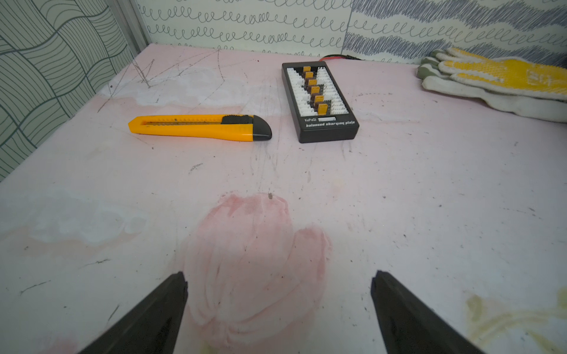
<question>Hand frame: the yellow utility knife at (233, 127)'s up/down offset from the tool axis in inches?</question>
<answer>up 1</answer>
